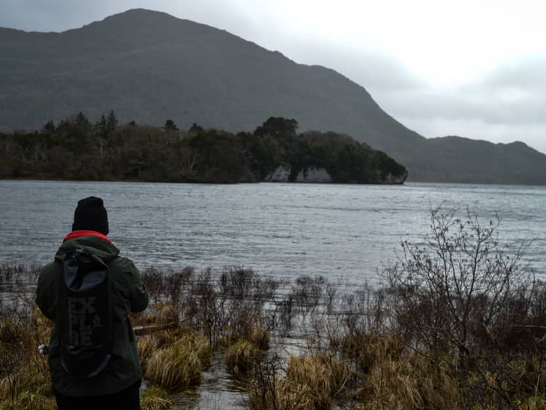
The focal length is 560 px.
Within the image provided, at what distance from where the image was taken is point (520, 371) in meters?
7.71

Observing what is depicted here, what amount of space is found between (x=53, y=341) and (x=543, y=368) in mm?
6068

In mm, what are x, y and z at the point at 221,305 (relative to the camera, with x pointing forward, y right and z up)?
(10422, -966, -1877)

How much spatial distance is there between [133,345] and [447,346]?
509cm

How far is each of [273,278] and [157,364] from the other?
1113cm

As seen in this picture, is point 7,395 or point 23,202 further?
point 23,202

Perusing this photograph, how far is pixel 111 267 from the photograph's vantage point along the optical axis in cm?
380

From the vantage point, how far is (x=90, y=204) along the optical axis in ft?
13.2

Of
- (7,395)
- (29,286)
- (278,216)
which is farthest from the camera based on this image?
(278,216)

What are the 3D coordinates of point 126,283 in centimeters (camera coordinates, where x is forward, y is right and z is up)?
(384, -101, -54)

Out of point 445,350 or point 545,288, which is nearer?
point 445,350

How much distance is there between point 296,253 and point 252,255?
7.21ft

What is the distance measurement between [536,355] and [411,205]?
7143 centimetres

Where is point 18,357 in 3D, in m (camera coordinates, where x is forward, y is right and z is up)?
(7.42, -3.39, -2.02)

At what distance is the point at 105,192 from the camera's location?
76.6m

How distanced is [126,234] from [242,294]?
18722 millimetres

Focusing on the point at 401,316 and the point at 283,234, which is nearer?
the point at 401,316

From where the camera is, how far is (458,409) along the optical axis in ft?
19.6

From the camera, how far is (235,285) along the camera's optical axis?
15759 mm

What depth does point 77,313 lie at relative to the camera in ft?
12.0

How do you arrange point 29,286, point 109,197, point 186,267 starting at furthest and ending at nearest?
1. point 109,197
2. point 186,267
3. point 29,286

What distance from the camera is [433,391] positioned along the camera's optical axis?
22.2 feet

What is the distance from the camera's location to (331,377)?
764 cm
